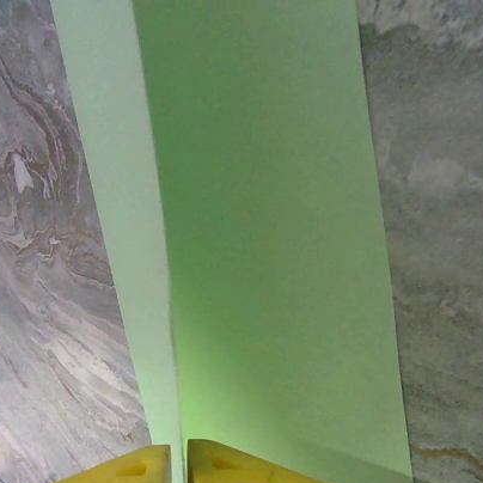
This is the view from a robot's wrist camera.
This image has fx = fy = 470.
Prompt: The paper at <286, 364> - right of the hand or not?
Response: Yes.

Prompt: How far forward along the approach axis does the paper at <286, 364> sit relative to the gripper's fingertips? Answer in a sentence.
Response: The remaining forward travel before the fingers are even with the paper at <286, 364> is 15 millimeters.

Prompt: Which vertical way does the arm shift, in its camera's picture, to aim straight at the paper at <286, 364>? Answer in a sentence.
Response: Per the wrist feed, pointing the jaws at the paper at <286, 364> needs a move up.

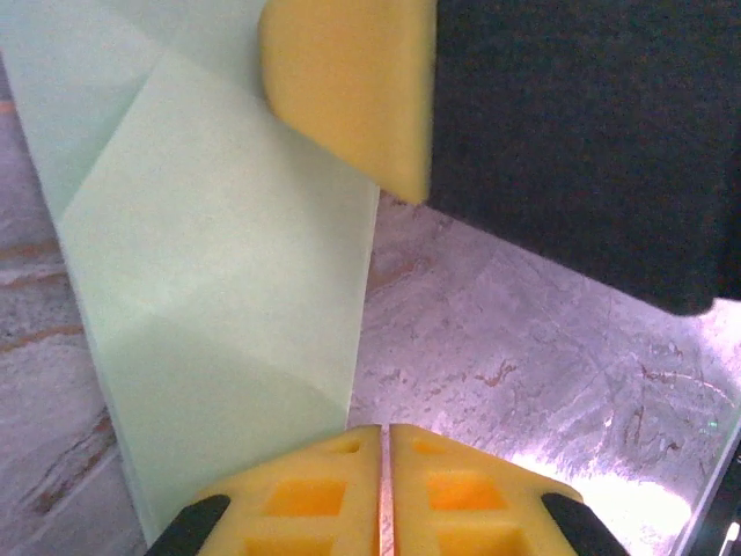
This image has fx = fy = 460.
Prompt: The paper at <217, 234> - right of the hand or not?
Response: No.

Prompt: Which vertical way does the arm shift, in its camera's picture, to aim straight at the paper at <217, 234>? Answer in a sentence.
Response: Per the wrist feed, pointing the jaws at the paper at <217, 234> needs a move up.

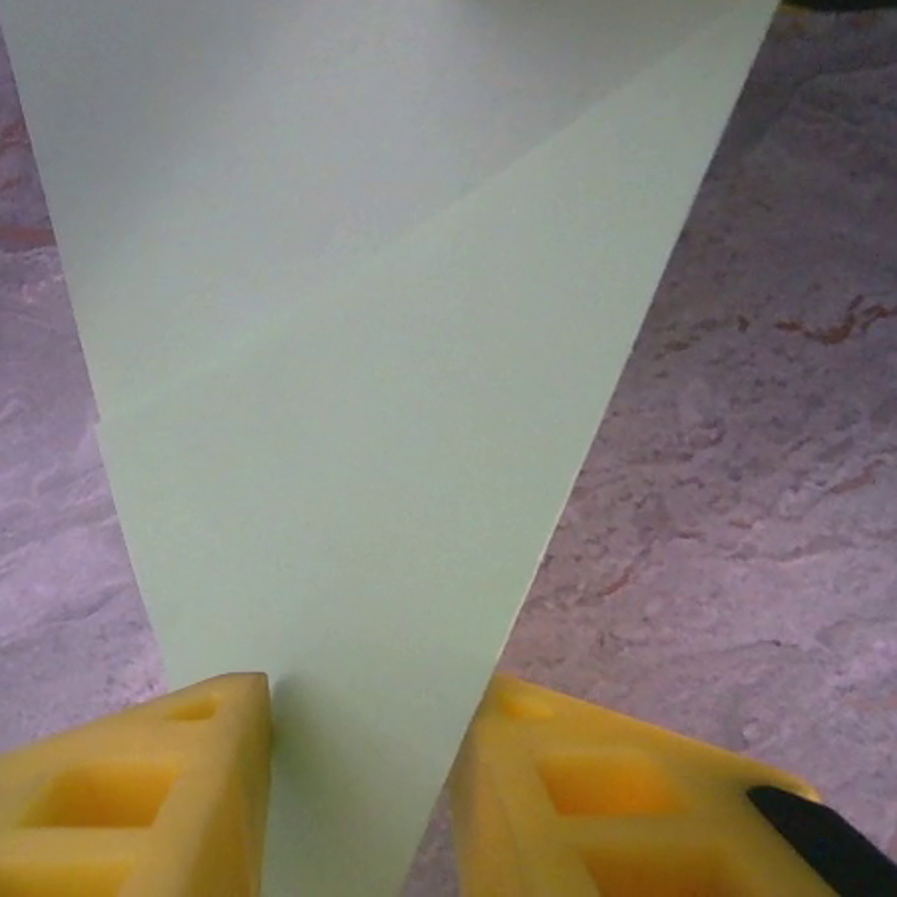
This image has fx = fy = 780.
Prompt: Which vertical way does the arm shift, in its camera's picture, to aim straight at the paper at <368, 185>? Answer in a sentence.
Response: Per the wrist feed, pointing the jaws at the paper at <368, 185> needs a move up.

